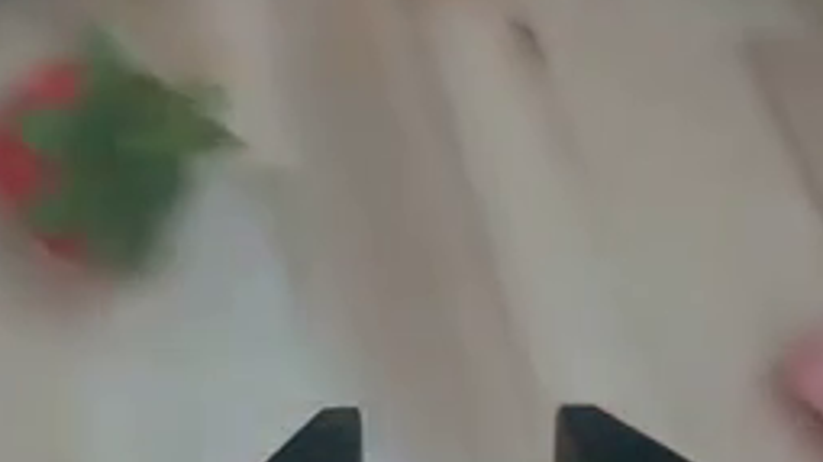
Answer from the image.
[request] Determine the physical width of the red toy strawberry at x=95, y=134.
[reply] Roughly 31 mm.
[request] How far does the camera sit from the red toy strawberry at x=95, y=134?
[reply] Roughly 161 mm.
